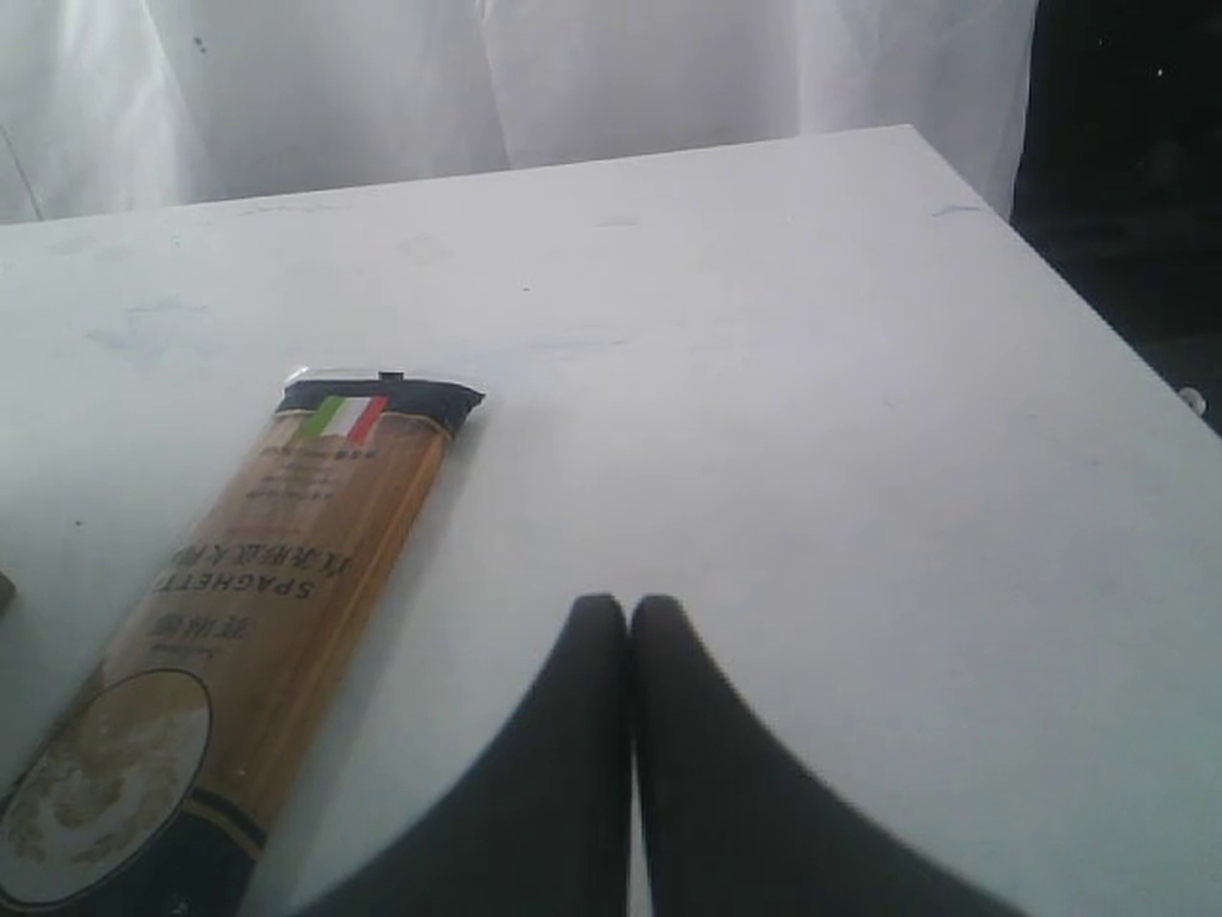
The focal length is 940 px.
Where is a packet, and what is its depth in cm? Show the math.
Pixel: (268, 593)
Opposite edges: (139, 605), (329, 696)
Apparent size = sqrt((329 - 139)^2 + (696 - 605)^2) = 211 px
True size: about 7.5 cm
Depth = focal length * true size / apparent size = 940 * 7.5 / 211 = 33.4 cm
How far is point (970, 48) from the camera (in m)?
0.760
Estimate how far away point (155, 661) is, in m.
0.301
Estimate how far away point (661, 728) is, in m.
0.084
